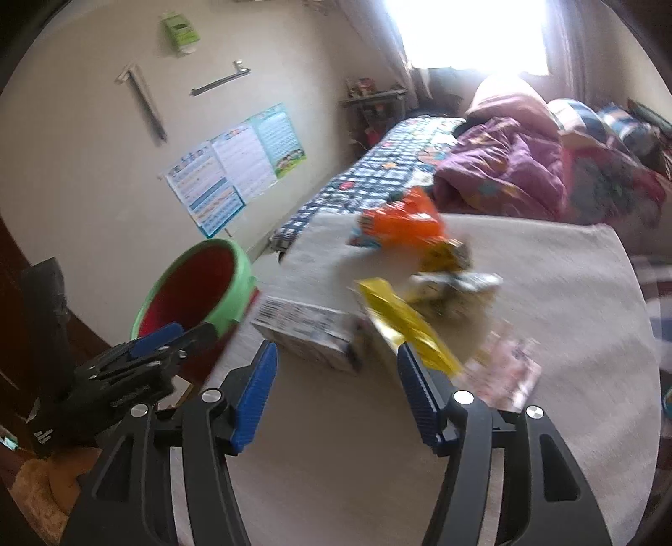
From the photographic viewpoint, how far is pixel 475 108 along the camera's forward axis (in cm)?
108.6

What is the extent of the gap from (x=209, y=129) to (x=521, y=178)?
1727 mm

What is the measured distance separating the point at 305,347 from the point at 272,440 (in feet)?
0.321

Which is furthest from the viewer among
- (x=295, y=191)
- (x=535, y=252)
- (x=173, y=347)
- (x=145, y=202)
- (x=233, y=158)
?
(x=295, y=191)

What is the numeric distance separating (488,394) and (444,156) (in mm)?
1387

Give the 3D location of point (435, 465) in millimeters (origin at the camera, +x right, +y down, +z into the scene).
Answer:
(76, 141, 153)

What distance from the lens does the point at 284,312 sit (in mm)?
243

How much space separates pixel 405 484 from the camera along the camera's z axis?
5.90 inches

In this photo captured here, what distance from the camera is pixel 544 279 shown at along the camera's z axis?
0.732 feet

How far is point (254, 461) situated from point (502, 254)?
35.3 cm

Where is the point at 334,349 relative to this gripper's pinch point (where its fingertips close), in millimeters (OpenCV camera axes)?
(-2, 15, 70)

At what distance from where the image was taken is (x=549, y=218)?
619 mm

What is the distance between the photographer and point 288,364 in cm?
26.0

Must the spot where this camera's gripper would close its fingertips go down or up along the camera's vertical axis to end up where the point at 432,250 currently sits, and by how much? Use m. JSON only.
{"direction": "up", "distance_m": 0.073}

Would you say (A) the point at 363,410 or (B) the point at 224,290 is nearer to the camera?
(A) the point at 363,410

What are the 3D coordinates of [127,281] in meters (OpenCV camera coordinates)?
(-1.224, -0.015, 1.147)

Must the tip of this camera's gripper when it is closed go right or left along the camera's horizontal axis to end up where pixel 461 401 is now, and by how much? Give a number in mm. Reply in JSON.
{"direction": "right", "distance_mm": 38}

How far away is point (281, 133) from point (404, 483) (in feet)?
7.237

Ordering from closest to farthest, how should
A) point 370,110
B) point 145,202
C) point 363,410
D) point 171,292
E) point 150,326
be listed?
1. point 363,410
2. point 150,326
3. point 171,292
4. point 145,202
5. point 370,110

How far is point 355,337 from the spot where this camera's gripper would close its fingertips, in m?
0.078

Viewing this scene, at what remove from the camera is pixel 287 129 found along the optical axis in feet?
6.034

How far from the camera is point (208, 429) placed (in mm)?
57

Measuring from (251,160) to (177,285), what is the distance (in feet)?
5.133

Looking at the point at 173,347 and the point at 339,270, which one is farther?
the point at 339,270

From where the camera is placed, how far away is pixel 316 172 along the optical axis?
2236 mm

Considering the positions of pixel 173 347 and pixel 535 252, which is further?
pixel 535 252

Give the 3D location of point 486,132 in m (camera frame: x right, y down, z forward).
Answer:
(0.682, -0.688, 0.884)
